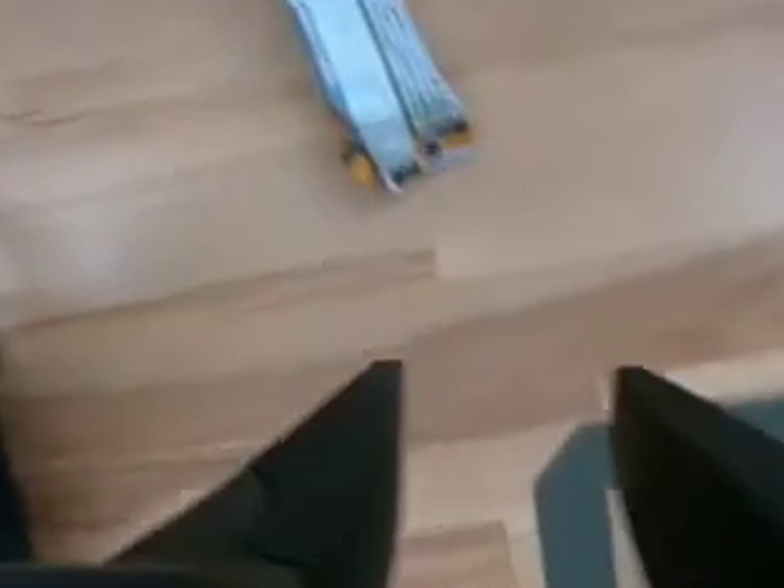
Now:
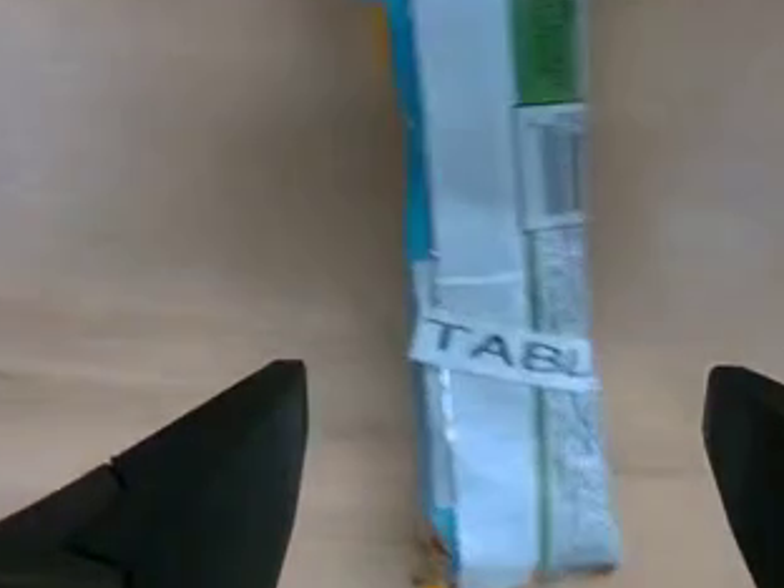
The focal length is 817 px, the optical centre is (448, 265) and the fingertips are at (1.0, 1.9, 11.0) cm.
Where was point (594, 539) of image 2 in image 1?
[435, 94]
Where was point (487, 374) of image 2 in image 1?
out of view
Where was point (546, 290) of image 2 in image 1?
out of view
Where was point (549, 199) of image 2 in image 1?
out of view
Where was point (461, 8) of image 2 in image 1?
out of view
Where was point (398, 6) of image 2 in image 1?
out of view
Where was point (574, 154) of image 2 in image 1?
out of view
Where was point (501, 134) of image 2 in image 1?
out of view
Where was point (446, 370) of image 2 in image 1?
[304, 0]
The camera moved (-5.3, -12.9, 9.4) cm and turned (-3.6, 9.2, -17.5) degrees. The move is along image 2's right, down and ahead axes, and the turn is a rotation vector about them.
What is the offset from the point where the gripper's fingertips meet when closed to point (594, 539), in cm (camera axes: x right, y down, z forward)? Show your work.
In image 1: (435, 94)
Lens distortion: small
Without the rotation = (435, 94) rotated by (3.6, -9.2, 17.5) degrees = (365, 22)
Disparity in y = 22 − 539 = -517 px
Pixels from centre = 22 − 265 = -243 px
Depth = (focal length × move down − pixels from centre × move ahead) ÷ disparity = (817 × (-12.9) − (-243) × 9.4) ÷ (-517) = (-10539.3 − (-2284.2)) ÷ (-517) = -8255.1 ÷ (-517) = 16.0 cm
Right of the camera = (x − centre x) × depth ÷ focal length = (594 − 448) × 16.0 ÷ 817 = 2.9 cm
Down from the camera = (y − centre y) × depth ÷ focal length = (539 − 265) × 16.0 ÷ 817 = 5.4 cm
Offset = (right, down, depth) − fingertips = (2.9, 5.4, 16.0) − (1.0, 1.9, 11.0) = (1.9, 3.5, 5.0) cm
Between the fingers? no
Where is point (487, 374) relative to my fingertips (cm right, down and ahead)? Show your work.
In image 1: out of view, so can't triangulate
Depth ≈ 14.4 cm
Right of the camera = (x − centre x) × depth ÷ focal length = (487 − 448) × 14.4 ÷ 817 = 0.7 cm
Down from the camera = (y − centre y) × depth ÷ focal length = (374 − 265) × 14.4 ÷ 817 = 1.9 cm
Offset = (right, down, depth) − fingertips = (0.7, 1.9, 14.4) − (1.0, 1.9, 11.0) = (-0.3, 0.0, 3.4) cm
Between the fingers? no
